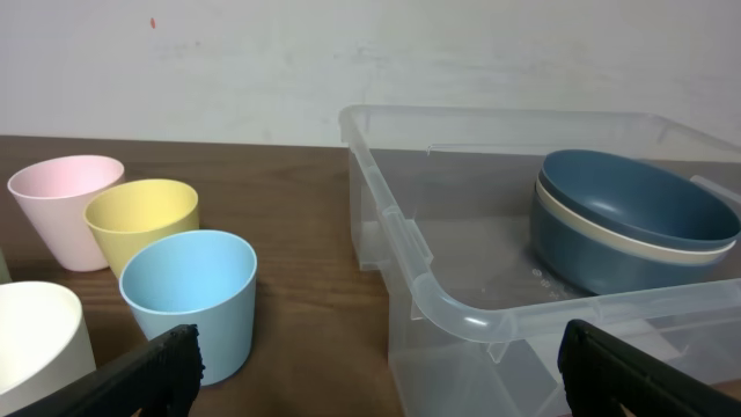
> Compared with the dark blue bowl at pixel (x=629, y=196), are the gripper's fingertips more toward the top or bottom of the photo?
Bottom.
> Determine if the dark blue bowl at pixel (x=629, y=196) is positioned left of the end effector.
No.
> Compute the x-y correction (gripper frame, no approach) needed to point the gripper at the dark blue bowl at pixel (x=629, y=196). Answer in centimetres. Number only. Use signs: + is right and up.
(28.6, -9.8)
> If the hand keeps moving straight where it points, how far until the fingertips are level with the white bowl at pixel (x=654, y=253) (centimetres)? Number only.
18.8
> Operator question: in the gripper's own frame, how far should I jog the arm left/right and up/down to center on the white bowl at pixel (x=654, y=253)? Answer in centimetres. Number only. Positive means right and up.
(23.1, -9.4)
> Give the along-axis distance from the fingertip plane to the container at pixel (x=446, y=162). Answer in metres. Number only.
0.326
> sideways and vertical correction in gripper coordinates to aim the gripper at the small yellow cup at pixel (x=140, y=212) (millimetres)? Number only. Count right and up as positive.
(-195, -68)
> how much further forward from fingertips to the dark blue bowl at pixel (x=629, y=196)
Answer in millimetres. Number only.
311
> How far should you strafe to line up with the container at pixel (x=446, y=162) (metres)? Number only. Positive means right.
0.081
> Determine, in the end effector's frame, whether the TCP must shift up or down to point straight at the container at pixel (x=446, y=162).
down
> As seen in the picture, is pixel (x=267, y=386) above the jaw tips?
No.
